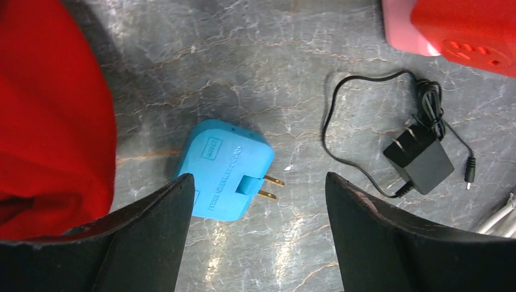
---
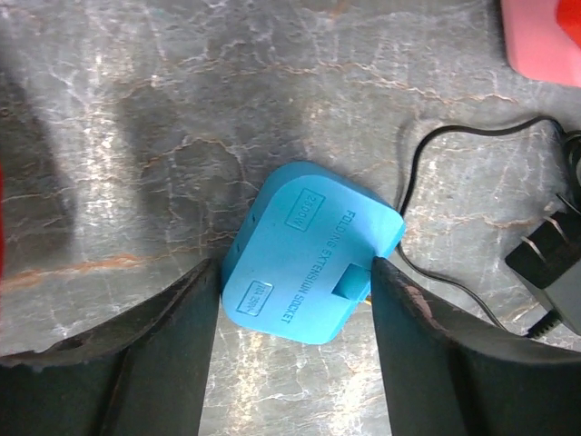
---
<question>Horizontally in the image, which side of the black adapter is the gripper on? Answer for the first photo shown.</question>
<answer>left</answer>
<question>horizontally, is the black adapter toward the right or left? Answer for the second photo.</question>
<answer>right</answer>
